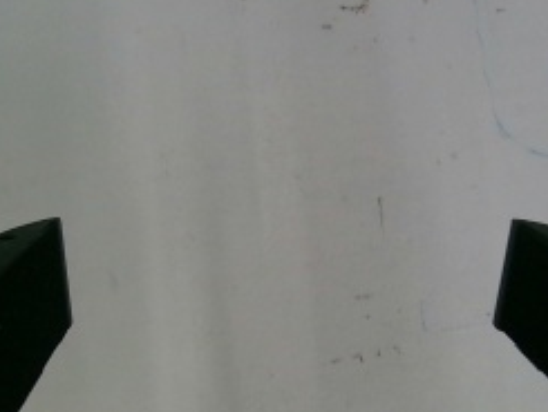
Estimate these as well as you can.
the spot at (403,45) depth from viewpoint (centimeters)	23.7
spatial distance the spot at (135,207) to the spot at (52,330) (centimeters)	13.0
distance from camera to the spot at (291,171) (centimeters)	22.5
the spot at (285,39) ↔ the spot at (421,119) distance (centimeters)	7.5
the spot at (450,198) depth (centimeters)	23.8
